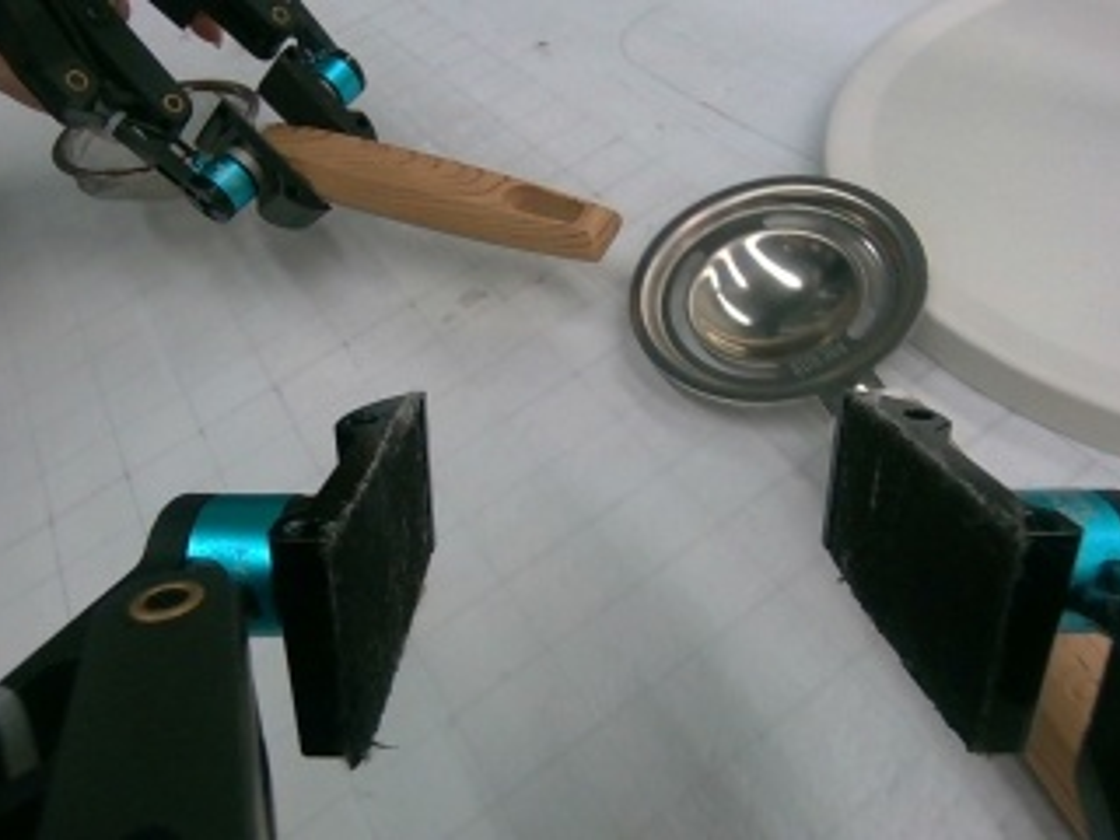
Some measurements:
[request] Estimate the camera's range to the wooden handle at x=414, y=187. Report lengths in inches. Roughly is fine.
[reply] 8 in
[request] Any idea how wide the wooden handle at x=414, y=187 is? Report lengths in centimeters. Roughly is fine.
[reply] 2 cm
